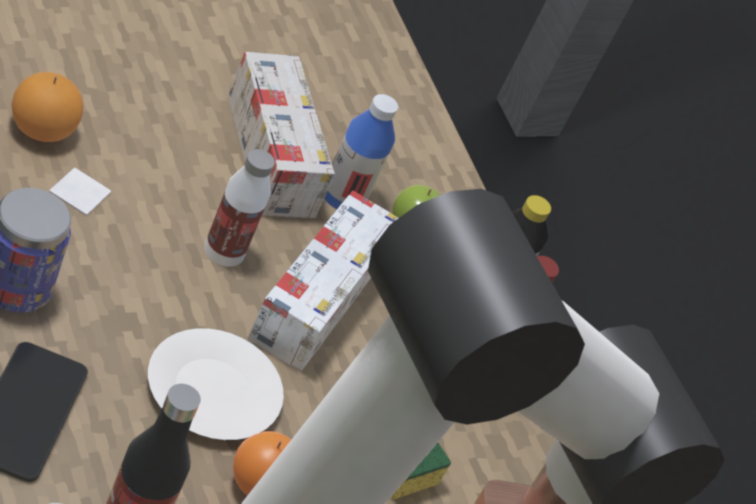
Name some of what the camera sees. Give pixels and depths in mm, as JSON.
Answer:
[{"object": "jar", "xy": [31, 247], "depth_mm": 1841}, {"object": "bottle", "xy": [363, 151], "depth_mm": 2112}]

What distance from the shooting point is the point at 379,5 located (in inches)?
97.57

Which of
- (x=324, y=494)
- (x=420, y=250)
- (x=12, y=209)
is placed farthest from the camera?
(x=12, y=209)

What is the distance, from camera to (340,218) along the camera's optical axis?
206.7 cm

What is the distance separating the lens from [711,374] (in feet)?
11.192

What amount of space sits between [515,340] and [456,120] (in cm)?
255.2

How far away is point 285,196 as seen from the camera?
211.4 cm

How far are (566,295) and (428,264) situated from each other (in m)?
2.283

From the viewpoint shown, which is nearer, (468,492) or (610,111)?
(468,492)

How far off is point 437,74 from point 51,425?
2050mm

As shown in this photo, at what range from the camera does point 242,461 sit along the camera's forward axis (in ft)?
5.967

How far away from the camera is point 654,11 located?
13.671 feet

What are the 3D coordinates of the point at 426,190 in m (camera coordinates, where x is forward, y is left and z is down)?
(2.165, -0.057, -0.073)

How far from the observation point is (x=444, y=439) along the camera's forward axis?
6.532ft

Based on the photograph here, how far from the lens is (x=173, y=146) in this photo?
2.160 meters

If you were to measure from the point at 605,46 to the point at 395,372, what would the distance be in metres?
2.450

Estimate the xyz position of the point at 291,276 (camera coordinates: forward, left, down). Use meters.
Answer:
(1.980, 0.093, 0.027)

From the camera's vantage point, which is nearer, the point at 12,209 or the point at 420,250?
the point at 420,250
